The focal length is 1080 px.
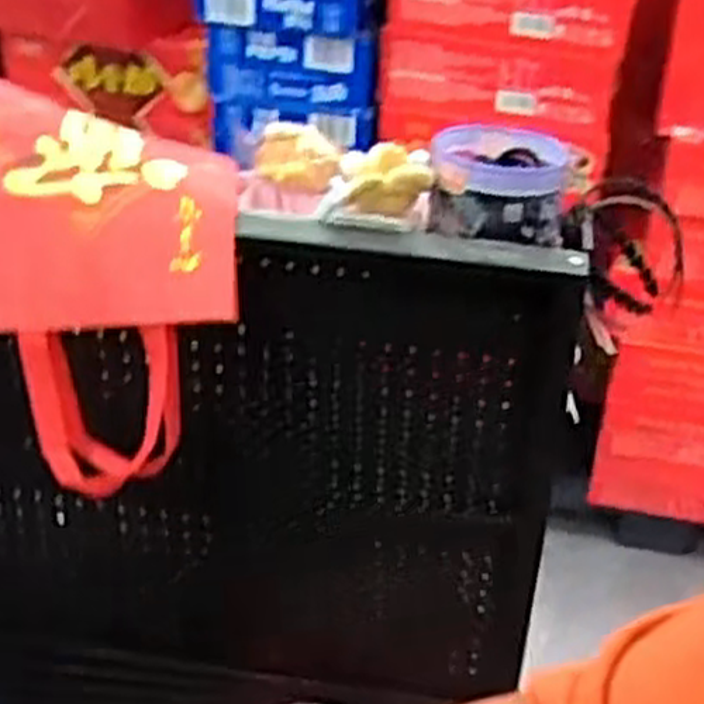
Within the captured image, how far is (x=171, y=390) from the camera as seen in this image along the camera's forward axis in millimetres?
1034

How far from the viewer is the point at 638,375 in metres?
1.917

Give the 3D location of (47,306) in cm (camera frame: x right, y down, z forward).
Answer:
(-27.7, -3.9, 102.2)

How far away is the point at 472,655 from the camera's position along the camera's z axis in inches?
49.24

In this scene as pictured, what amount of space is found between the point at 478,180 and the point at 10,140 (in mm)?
449

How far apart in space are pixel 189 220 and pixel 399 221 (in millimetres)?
194

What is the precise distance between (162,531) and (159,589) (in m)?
0.067

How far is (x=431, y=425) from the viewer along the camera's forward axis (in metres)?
1.115

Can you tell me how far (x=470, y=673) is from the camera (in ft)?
4.124

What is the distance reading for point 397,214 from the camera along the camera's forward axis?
104.0cm

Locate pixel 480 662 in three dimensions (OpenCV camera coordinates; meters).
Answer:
(0.153, 0.370, 1.252)

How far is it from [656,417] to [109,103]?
1115mm

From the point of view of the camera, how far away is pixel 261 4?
1.817 meters

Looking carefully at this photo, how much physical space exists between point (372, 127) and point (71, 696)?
3.225 feet

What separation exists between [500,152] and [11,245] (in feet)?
1.566

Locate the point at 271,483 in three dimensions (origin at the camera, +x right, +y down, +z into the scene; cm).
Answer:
(-8.7, 14.3, 116.6)

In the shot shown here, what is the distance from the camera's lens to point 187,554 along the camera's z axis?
1.207 metres

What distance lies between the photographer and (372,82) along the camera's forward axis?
1857 mm
